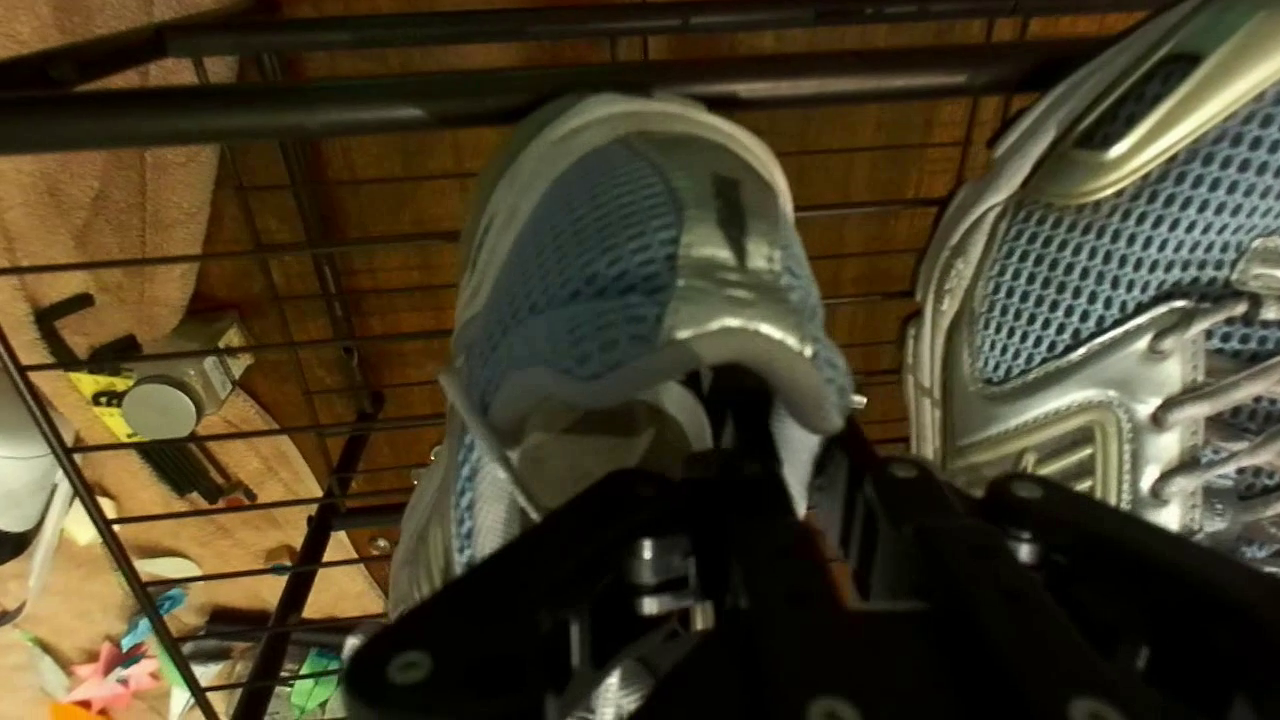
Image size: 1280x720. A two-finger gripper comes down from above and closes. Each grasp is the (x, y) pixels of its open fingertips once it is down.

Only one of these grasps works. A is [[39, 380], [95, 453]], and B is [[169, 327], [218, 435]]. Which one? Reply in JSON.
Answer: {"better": "B", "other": "slips"}

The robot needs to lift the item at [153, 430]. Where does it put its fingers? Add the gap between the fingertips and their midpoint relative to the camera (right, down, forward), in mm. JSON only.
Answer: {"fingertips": [[181, 342], [228, 416]], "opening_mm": 61, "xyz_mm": [-291, 12, 485]}

